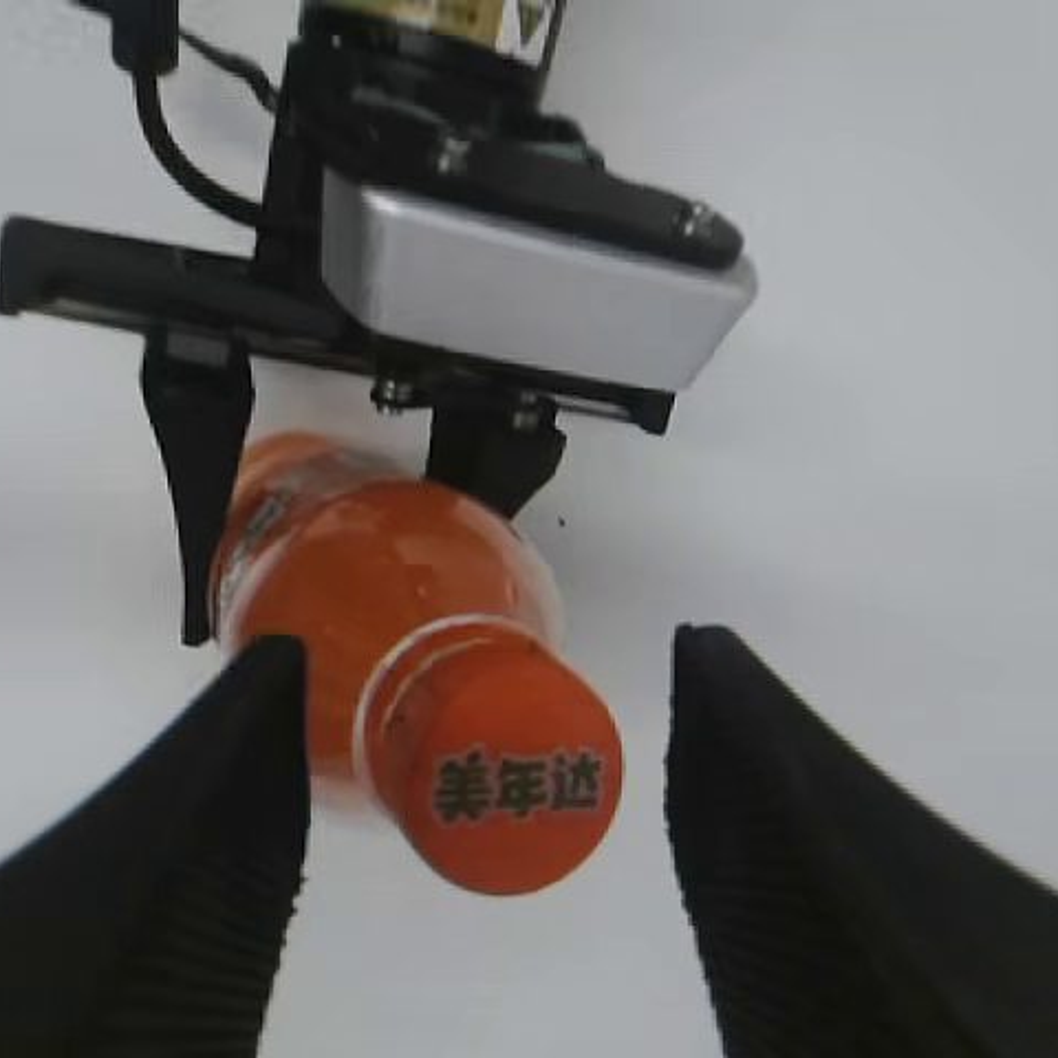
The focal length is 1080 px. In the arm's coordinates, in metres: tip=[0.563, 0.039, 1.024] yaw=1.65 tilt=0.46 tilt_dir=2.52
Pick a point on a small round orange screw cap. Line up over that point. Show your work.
Small round orange screw cap: at (516, 776)
Going straight down, the gripper lands at: (457, 681)
Error right in the image ≈ 0.007 m
Error up in the image ≈ -0.012 m
Image right, in the arm's axes = (cos(yaw), sin(yaw)) = (cos(1.65), sin(1.65)) = (-0.079, 0.997)
Image up, in the arm's axes = (-sin(yaw), cos(yaw)) = (-0.997, -0.079)
Move = error right · image right + error up · image up = 0.007 · (-0.079, 0.997) + (-0.012) · (-0.997, -0.079) = (0.011, 0.008) m
Target = tip + move = (0.563, 0.039) + (0.011, 0.008) = (0.574, 0.047) m
Length of the move = √(0.011² + 0.008²) = 0.014 m
Lined up before moving (within 0.02 m)? 0.014 < 0.02, so yes
